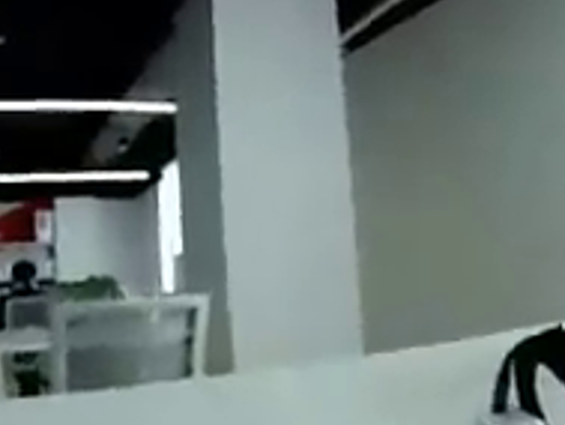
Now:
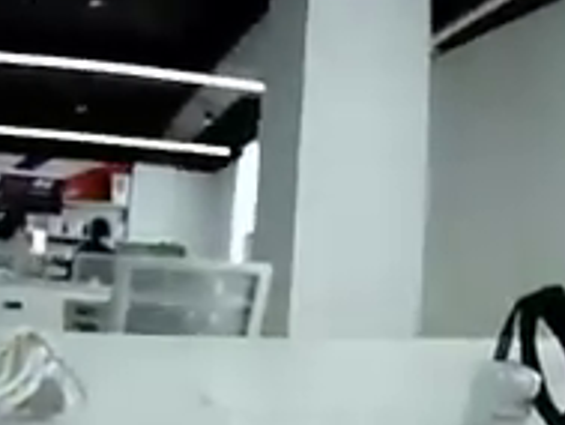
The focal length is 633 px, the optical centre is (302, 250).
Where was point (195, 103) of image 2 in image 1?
[109, 130]
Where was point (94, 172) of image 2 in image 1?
[15, 212]
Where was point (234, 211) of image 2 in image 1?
[160, 234]
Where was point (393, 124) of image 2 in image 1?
[311, 129]
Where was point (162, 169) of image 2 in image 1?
[83, 200]
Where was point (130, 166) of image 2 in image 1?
[50, 201]
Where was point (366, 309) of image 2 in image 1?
[307, 320]
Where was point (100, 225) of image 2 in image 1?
[27, 267]
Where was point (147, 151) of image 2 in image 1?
[66, 184]
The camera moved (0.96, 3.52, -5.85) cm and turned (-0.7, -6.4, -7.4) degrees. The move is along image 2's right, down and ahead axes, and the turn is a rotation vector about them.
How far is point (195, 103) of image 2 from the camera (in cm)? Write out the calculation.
Same point in image 1: (109, 130)
Lens distortion: too large to triangulate
Depth by eye ~ 518.5 cm
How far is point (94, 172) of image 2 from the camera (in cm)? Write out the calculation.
Same point in image 1: (15, 212)
Lens distortion: too large to triangulate
Depth by eye ~ 508.8 cm
